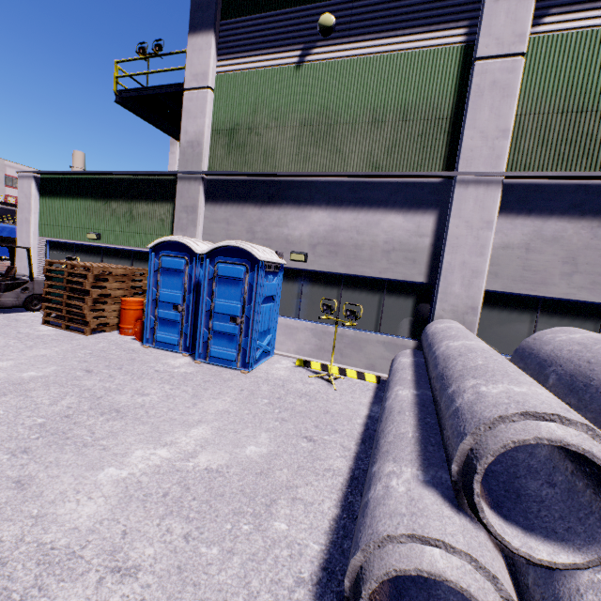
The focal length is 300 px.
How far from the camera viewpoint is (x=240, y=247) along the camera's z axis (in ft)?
22.1

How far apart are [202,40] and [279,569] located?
12215mm

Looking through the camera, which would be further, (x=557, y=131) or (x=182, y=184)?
(x=182, y=184)

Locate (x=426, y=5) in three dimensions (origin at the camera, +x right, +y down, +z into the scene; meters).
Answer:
(3.00, -7.01, 7.13)

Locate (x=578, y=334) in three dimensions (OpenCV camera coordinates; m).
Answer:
(5.11, 0.63, 5.51)

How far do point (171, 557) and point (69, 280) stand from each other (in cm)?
873

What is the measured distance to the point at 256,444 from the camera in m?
4.22

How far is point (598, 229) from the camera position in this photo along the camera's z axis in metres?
6.29

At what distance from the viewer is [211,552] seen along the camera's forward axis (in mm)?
2584

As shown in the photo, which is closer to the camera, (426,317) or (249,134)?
(426,317)

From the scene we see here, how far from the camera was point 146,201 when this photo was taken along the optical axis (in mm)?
10273

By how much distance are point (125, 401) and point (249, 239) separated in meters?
5.51

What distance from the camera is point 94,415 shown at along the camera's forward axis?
14.7 feet

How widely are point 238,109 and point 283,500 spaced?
9.82 metres

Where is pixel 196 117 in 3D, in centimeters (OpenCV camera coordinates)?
(-317, -557, 917)

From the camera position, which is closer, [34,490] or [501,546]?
[501,546]

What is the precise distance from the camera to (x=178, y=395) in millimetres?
5426

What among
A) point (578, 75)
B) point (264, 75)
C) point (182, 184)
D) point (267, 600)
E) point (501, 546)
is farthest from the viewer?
point (182, 184)

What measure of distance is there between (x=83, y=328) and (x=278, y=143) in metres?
7.57

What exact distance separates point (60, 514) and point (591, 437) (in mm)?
4287

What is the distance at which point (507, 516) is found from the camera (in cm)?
222

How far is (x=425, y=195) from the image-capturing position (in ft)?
24.1

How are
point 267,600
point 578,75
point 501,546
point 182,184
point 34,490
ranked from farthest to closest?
point 182,184
point 578,75
point 34,490
point 267,600
point 501,546
